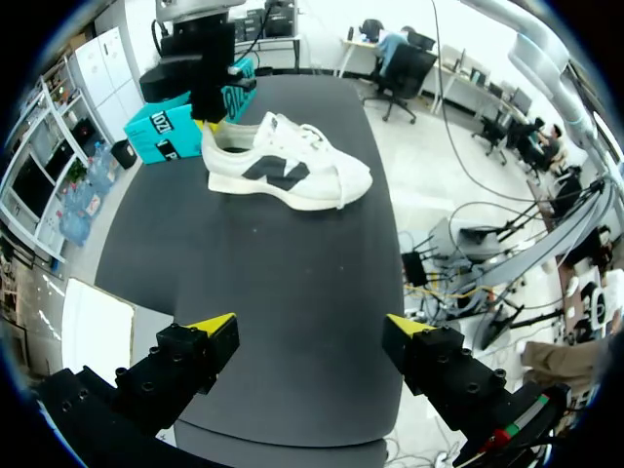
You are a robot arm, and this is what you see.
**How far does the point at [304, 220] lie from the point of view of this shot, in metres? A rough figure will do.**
I'd say 0.38m.

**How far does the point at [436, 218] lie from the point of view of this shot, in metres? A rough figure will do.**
I'd say 1.34m.

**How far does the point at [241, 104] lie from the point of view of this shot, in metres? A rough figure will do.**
I'd say 0.51m.

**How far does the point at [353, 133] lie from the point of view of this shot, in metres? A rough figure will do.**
I'd say 0.51m.

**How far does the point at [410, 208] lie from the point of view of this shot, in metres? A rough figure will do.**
I'd say 1.36m.

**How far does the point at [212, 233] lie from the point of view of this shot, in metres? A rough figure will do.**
I'd say 0.36m.

